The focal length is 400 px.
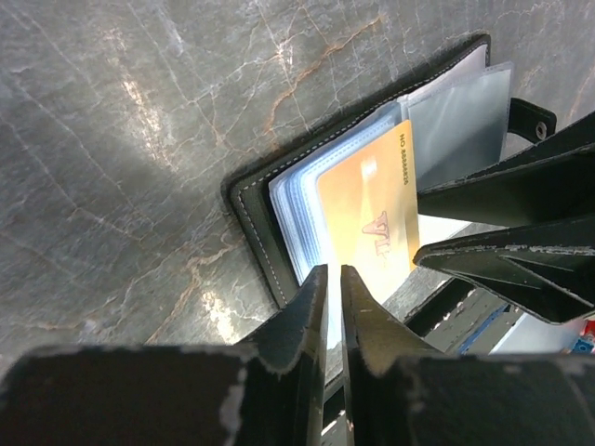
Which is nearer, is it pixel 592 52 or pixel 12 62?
pixel 12 62

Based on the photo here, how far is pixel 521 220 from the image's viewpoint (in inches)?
7.78

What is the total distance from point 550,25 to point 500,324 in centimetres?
26.5

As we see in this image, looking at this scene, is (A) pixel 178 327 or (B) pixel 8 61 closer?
(B) pixel 8 61

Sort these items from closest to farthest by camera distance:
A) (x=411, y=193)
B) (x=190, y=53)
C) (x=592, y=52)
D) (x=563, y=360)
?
(x=563, y=360)
(x=190, y=53)
(x=411, y=193)
(x=592, y=52)

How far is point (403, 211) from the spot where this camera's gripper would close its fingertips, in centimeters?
5.8

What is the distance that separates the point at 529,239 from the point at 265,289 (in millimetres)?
109

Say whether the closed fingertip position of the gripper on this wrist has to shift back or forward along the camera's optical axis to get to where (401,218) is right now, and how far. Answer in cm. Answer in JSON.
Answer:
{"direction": "forward", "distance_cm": 3.8}

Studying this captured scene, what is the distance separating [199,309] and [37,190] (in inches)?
2.54

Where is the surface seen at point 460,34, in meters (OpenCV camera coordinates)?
(0.078, -0.090, 0.184)

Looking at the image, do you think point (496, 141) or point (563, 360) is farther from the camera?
point (496, 141)

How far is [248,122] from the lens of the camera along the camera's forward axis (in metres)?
0.13

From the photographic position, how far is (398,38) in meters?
0.16

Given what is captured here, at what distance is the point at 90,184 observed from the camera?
0.11 meters

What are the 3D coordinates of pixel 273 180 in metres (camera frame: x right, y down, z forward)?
(-0.008, -0.014, 0.139)

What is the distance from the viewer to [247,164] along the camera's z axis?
138 mm

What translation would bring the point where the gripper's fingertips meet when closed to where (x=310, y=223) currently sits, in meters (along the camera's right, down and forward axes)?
(-0.009, -0.019, 0.004)

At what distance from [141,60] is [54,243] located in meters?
0.05

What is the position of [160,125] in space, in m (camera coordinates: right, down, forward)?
(-0.038, -0.027, 0.116)

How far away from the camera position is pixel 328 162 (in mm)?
147

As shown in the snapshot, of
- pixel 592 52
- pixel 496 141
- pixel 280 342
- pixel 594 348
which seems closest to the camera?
pixel 280 342

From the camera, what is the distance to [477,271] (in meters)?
0.18

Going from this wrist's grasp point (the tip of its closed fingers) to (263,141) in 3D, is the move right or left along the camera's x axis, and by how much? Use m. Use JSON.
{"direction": "left", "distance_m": 0.025}

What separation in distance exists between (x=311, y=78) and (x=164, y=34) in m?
0.05

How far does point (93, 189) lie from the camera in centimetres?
11.2

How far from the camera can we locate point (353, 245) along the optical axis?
6.78 inches

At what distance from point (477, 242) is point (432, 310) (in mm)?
138
